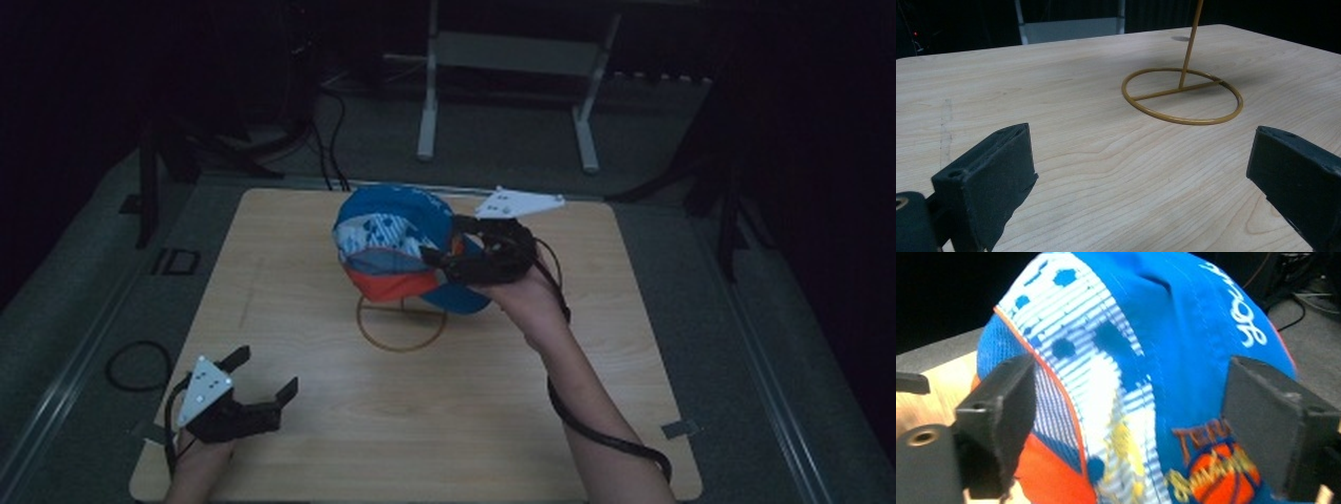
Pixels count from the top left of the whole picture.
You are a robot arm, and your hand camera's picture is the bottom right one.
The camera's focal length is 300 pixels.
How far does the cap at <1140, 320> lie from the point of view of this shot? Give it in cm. About 13.0 centimetres
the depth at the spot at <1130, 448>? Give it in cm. About 12.8 centimetres
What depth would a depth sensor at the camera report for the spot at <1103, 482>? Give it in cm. About 12.2 centimetres
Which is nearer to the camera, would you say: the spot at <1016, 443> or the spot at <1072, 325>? The spot at <1016, 443>
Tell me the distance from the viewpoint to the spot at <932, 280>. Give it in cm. About 110.3 centimetres
